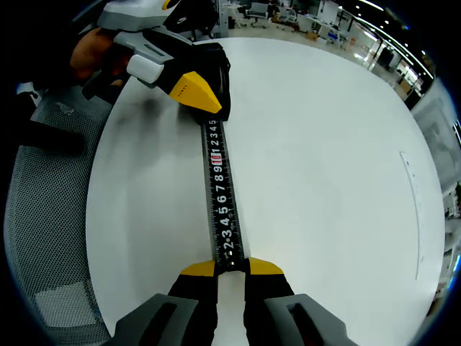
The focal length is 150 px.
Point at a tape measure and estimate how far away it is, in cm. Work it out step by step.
Location: (223, 215)
Endpoints: (207, 197), (233, 193)
Size in the image = sqrt((233 - 207)^2 + (197 - 193)^2) = 26 px
True size: about 2.1 cm
Distance = focal length * true size / size in the image = 150 * 2.1 / 26 = 12.1 cm
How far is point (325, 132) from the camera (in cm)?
17.3
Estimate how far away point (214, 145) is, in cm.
14.4
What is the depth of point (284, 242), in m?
0.132
